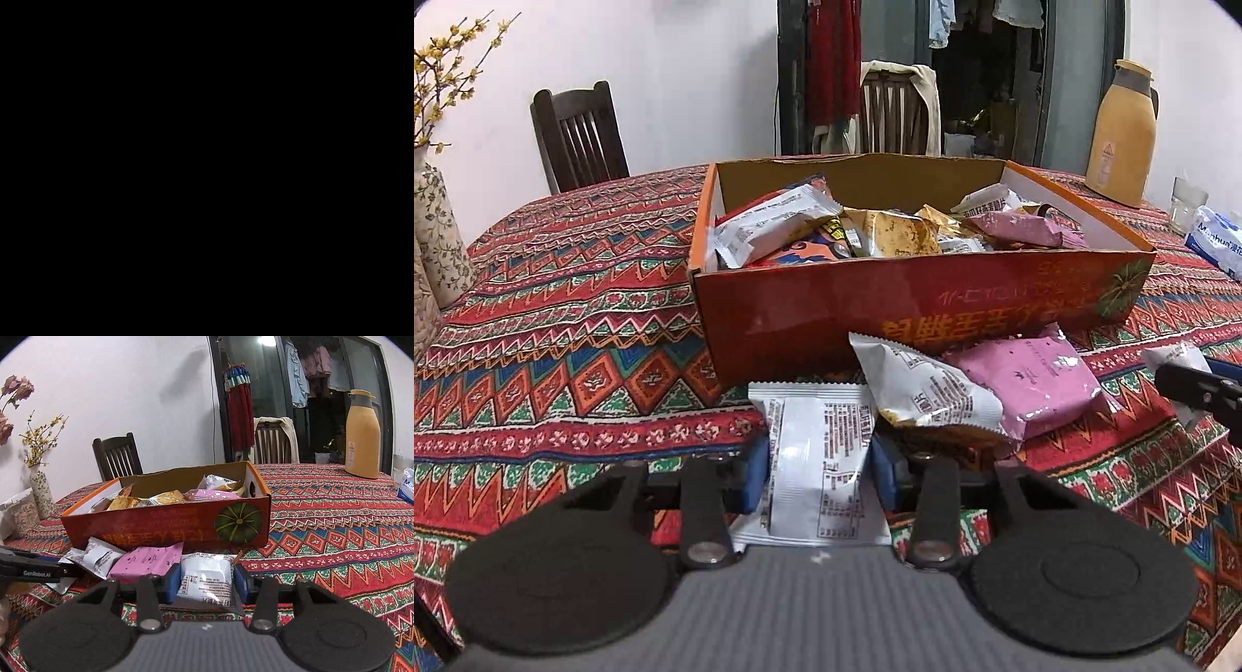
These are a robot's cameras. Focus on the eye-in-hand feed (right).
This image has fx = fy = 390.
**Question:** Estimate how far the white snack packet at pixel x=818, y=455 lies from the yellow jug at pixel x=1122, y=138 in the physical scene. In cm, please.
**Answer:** 81.7 cm

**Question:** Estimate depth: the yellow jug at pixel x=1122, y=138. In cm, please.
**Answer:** 49.9 cm

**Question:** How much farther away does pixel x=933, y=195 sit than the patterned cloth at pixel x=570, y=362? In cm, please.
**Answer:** 17.5 cm

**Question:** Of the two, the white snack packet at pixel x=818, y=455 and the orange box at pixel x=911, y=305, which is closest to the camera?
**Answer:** the white snack packet

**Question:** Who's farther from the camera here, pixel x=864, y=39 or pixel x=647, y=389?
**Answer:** pixel x=864, y=39

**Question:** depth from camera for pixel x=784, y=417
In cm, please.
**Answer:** 15.2 cm

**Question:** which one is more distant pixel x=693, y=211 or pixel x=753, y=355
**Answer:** pixel x=693, y=211

